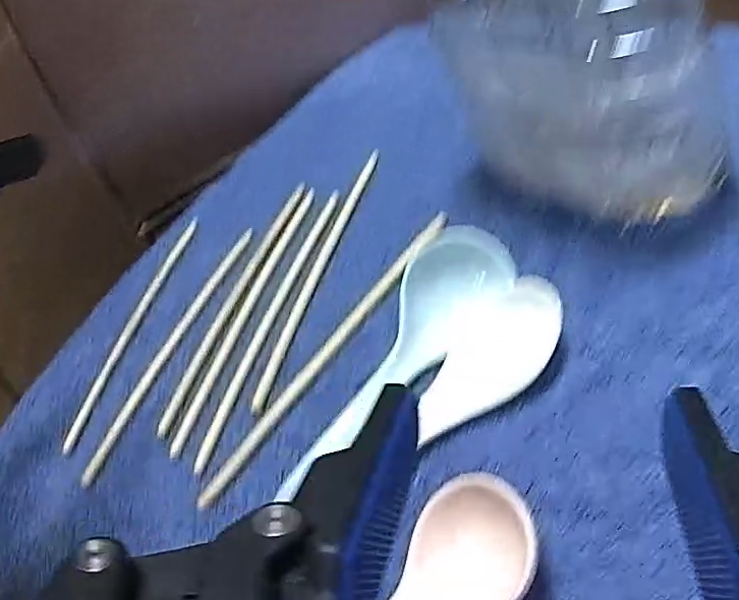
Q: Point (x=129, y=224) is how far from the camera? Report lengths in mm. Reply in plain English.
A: Point (x=129, y=224) is at a depth of 604 mm.
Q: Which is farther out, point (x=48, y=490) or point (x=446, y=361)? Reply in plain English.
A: Ranking point (x=48, y=490) and point (x=446, y=361) by depth, the farther comes out as point (x=48, y=490).
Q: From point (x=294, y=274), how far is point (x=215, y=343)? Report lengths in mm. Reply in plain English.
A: The distance separating point (x=294, y=274) and point (x=215, y=343) is roughly 62 mm.
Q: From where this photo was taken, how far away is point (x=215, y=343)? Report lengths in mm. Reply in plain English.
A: Along the camera's viewing axis, point (x=215, y=343) is 357 mm out.
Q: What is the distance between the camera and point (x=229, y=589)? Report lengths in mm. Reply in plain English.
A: In camera coordinates, point (x=229, y=589) has a depth of 71 mm.
